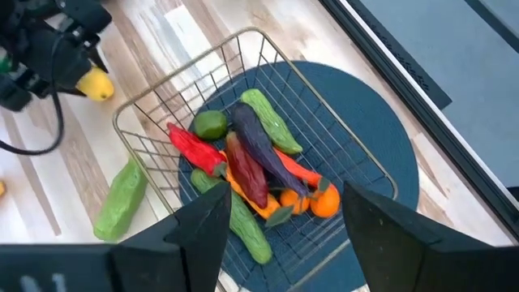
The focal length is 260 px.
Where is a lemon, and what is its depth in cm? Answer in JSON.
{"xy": [96, 83], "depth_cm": 39.2}
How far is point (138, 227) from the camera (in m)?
0.400
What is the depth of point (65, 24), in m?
0.348
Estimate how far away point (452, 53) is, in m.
1.430
